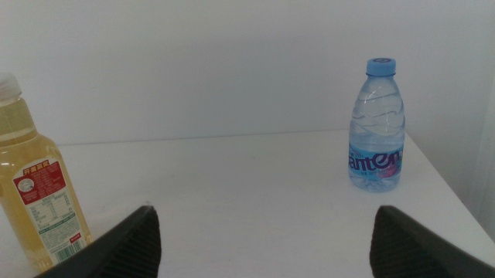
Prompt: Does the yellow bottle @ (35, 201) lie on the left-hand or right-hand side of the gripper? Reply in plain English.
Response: Measured against the claw, the yellow bottle @ (35, 201) lies left.

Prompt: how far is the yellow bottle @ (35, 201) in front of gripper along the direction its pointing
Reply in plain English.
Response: Depth-wise, along the approach, the yellow bottle @ (35, 201) lies in front of the fingers by 17.0 centimeters.

